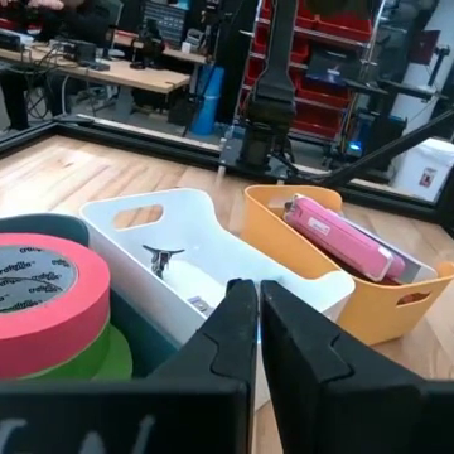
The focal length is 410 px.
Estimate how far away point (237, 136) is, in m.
0.83
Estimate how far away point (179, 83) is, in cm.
221.0
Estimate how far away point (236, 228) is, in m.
0.55
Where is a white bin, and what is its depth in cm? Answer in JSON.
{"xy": [423, 172], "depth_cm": 346.6}
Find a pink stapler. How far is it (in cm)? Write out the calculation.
Pixel: (315, 221)
Edge pixels: (287, 203), (396, 277)
Span in pixels = sqrt((396 - 287)^2 + (277 - 203)^2) = 132 px
Physical span ≈ 14.8 cm
Distance = focal length * physical span / span in pixels = 410 * 14.8 / 132 = 46.0 cm
